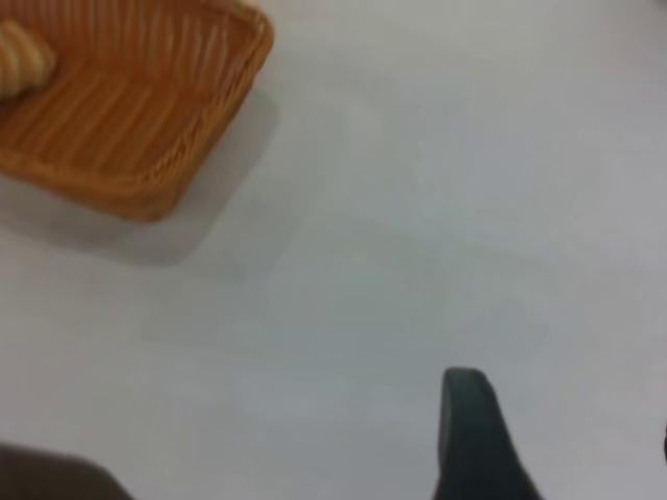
1. How far away does the point at x=187, y=234 sit from the point where this was shot in centimetres?
48.8cm.
2. Locate the bread with one point. It may not be in the frame, in which case answer "missing".
x=23, y=60
3. basket visible?
yes
